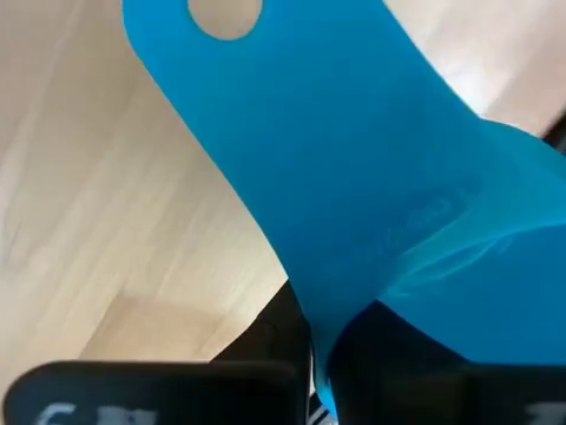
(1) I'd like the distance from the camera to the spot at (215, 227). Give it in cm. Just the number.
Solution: 14.7
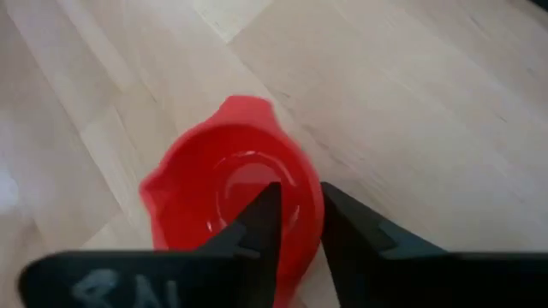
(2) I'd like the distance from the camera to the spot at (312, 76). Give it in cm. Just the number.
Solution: 12.9
